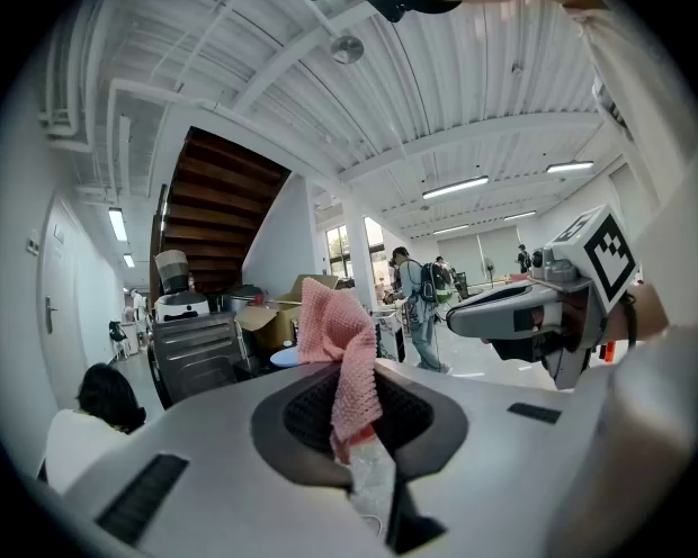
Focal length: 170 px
The distance from the surface at <300, 146> to the surface at <479, 248> is 5.0 m.
Depth comparison of the surface at <343, 137> and the surface at <404, 191>: the farther is the surface at <404, 191>.
Measured from the camera, the surface at <300, 161> is 1.6 m away.
The surface at <458, 248> has a depth from the camera of 4.4 m.
Between the surface at <300, 161> and the surface at <343, 137>, the distance is 0.6 m.
The surface at <479, 248> sits 4.1 m from the camera.
